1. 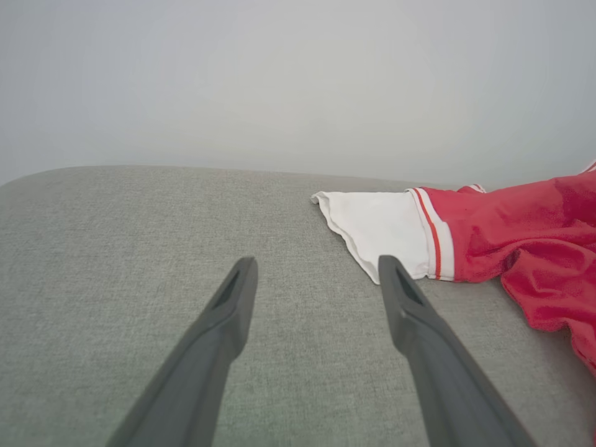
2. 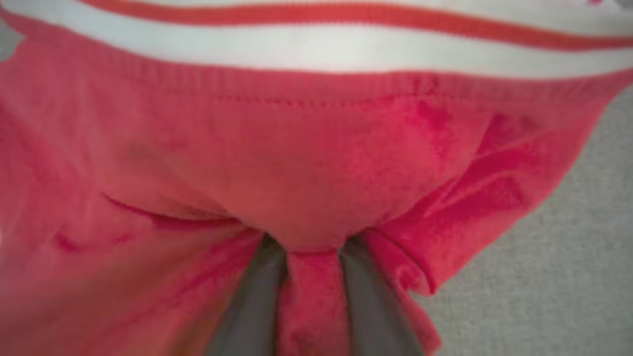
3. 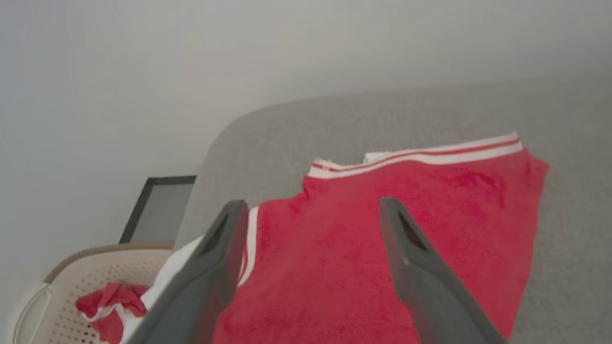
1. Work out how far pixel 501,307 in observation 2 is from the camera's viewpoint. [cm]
The distance between the lens and pixel 501,307 in observation 2 is 9.7 cm.
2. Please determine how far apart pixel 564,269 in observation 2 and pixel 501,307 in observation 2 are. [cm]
The Euclidean distance from pixel 564,269 in observation 2 to pixel 501,307 in observation 2 measures 3.4 cm.
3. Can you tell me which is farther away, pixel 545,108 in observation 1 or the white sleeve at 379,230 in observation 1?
As for pixel 545,108 in observation 1 and the white sleeve at 379,230 in observation 1, the farther away is pixel 545,108 in observation 1.
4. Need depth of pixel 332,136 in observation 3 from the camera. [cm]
Looking through the camera, pixel 332,136 in observation 3 is about 38.0 cm away.
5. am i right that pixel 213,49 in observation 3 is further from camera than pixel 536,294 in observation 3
yes
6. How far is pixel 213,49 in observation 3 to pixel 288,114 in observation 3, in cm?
The actual distance between pixel 213,49 in observation 3 and pixel 288,114 in observation 3 is close to 19.8 cm.
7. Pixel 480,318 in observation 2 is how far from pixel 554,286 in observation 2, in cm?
distance from pixel 554,286 in observation 2 to pixel 480,318 in observation 2 is roughly 3.7 cm
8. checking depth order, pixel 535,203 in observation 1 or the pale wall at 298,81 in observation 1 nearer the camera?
Of pixel 535,203 in observation 1 and the pale wall at 298,81 in observation 1, the camera is closer to pixel 535,203 in observation 1.
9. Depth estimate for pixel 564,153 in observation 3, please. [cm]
Pixel 564,153 in observation 3 appears at a camera distance of 29.4 cm.
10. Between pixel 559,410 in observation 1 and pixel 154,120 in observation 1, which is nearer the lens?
Between pixel 154,120 in observation 1 and pixel 559,410 in observation 1, the one closer to the camera is pixel 559,410 in observation 1.
